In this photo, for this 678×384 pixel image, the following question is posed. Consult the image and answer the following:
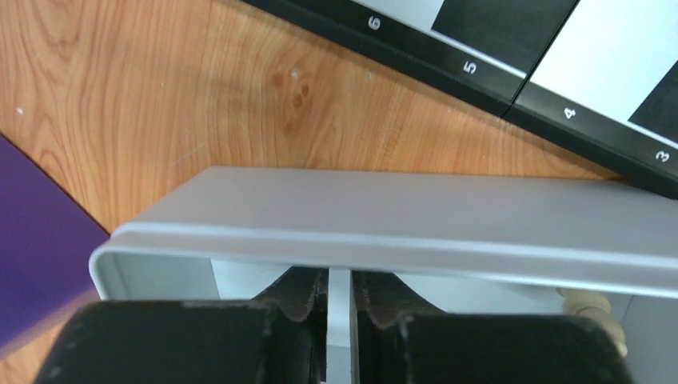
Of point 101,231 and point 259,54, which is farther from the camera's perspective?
point 101,231

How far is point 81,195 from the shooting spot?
0.174m

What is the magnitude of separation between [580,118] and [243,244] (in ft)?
0.350

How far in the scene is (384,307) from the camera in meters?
0.071

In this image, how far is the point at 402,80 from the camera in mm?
124

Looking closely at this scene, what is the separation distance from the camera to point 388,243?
0.094 meters

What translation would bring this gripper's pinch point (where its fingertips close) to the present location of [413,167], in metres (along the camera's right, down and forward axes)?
(0.028, -0.028, -0.013)

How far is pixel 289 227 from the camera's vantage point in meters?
0.100

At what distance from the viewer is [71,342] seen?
0.032m

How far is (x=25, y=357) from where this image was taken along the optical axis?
24.6cm

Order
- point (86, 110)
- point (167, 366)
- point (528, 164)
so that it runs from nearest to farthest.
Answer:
point (167, 366) < point (528, 164) < point (86, 110)

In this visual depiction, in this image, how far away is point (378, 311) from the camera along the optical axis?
67mm

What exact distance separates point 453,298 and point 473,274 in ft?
0.266

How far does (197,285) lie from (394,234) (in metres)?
0.111

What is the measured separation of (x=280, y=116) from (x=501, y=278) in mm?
98

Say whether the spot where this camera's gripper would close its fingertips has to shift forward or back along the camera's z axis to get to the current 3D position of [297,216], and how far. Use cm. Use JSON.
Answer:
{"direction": "back", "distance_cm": 4.3}

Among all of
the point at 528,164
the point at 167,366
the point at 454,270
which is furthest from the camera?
the point at 528,164

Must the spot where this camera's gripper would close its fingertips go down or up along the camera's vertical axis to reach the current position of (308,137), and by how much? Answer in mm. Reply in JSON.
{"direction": "up", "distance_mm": 41}

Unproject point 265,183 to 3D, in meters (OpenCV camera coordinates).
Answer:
(-0.030, -0.005, 0.132)

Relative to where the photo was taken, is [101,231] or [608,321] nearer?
[608,321]

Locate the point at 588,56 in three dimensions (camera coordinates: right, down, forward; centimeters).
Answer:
(6.9, -3.9, 9.7)

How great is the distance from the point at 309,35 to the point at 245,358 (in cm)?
11.6

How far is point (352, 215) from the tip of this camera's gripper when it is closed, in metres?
0.045

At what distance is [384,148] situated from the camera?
13.5 centimetres

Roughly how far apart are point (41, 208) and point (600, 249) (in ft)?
0.726

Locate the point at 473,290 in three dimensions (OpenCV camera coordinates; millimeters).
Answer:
(57, 42, 153)

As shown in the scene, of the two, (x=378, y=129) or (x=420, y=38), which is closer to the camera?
(x=420, y=38)
